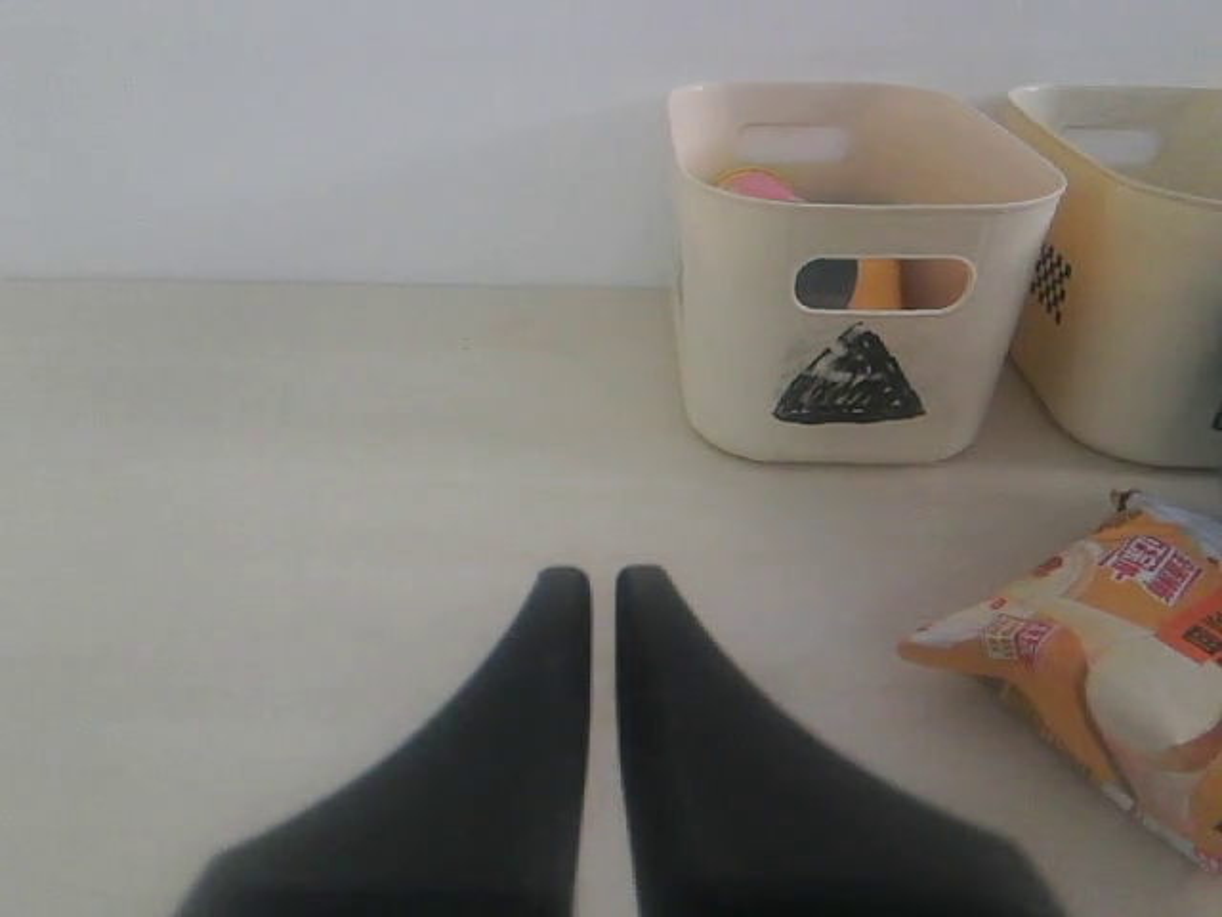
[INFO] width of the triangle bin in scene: 164 millimeters.
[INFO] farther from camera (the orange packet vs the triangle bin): The triangle bin.
